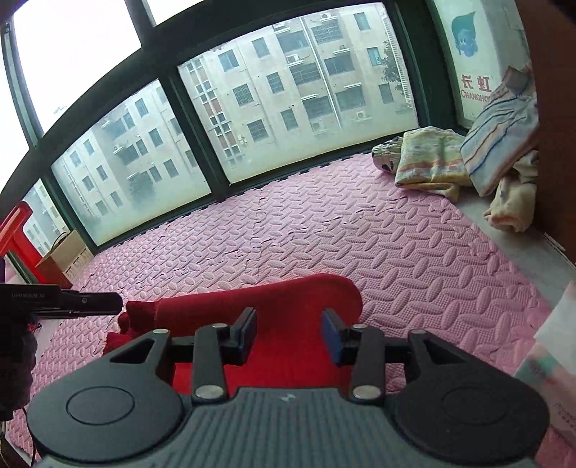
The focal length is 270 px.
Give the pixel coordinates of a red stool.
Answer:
(14,234)

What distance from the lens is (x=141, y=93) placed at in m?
0.57

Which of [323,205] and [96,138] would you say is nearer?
[323,205]

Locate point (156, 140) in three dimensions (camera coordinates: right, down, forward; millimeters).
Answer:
(-374, -311, 654)

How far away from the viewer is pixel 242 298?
0.680ft

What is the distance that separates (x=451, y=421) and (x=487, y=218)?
0.32 meters

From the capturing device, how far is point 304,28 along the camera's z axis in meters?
0.49

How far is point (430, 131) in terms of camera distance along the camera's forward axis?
0.42 metres

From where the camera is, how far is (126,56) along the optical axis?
1.553 feet

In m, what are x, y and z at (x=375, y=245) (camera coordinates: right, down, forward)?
(0.111, -0.005, 0.326)

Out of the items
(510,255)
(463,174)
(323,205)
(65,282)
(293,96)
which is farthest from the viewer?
(65,282)

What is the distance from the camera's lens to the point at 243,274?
38.2cm

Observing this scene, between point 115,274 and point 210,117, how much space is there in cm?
47.4

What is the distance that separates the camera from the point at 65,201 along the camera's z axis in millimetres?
725

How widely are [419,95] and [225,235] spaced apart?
0.60 metres

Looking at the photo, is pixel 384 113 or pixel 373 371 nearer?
pixel 373 371

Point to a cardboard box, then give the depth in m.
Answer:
[64,255], 0.676 m

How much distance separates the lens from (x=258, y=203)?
0.58 meters

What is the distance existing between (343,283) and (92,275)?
2.576ft
